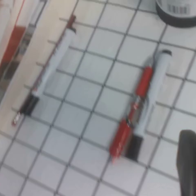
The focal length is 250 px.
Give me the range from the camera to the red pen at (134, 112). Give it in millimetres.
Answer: 313 millimetres
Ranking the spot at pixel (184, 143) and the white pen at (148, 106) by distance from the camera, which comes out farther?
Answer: the white pen at (148, 106)
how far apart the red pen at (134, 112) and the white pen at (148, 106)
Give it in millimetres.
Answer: 20 millimetres
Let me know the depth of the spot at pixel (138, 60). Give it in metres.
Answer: 0.337 metres
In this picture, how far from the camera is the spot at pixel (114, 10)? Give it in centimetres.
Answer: 36.8 centimetres
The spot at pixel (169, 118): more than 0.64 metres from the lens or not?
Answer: no
